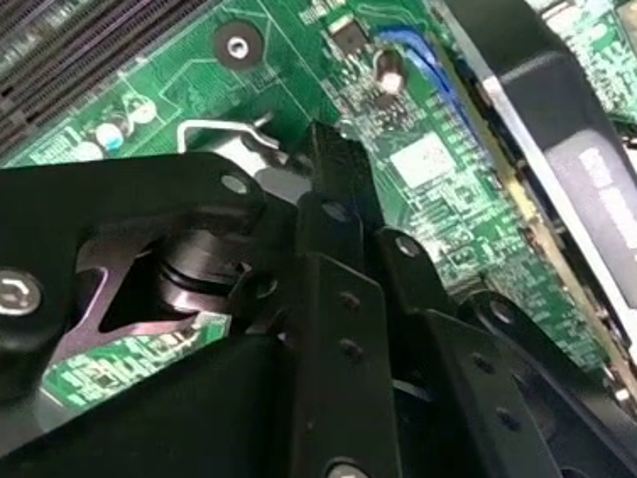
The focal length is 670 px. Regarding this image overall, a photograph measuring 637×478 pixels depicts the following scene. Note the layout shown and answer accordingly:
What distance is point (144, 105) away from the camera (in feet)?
0.533

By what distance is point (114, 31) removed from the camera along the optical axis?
5.81 inches

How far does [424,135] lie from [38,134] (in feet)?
0.320

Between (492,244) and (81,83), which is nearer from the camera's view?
(81,83)

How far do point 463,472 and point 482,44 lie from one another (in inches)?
2.25

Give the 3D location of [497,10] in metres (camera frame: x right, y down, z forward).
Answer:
(0.027, -0.034, 0.100)

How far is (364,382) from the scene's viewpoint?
8.1 cm

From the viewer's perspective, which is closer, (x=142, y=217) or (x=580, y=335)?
(x=142, y=217)

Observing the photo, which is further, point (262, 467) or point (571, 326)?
point (571, 326)

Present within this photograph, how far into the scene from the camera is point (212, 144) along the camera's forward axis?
163mm

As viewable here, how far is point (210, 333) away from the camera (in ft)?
0.691

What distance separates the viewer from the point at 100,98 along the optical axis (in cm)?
16.1

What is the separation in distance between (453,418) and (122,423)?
4.1cm

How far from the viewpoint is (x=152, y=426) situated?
0.223ft

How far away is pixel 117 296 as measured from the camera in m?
0.108

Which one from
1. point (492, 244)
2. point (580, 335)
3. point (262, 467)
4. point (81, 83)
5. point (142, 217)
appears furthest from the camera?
point (580, 335)

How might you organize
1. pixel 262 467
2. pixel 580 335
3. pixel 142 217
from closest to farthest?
pixel 262 467 → pixel 142 217 → pixel 580 335

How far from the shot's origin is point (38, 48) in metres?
0.150

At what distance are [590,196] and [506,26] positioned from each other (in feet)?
0.089

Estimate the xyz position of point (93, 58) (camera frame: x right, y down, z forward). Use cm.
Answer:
(-5.3, -4.2, 15.1)

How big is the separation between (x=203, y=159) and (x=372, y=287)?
3.9 centimetres

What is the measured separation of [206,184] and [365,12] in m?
0.065

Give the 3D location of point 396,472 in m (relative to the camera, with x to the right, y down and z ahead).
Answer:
(0.008, 0.024, 0.071)
